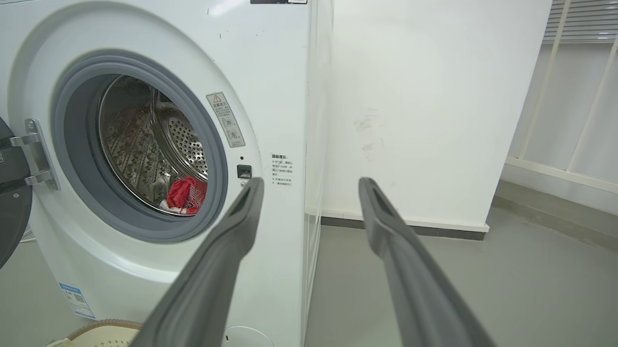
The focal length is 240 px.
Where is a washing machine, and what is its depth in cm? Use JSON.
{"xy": [164, 92], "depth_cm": 34.4}
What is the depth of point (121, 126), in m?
0.643
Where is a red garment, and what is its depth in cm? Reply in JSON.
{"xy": [187, 191], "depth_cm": 55.2}
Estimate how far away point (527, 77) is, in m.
0.771
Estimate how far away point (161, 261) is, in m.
0.483
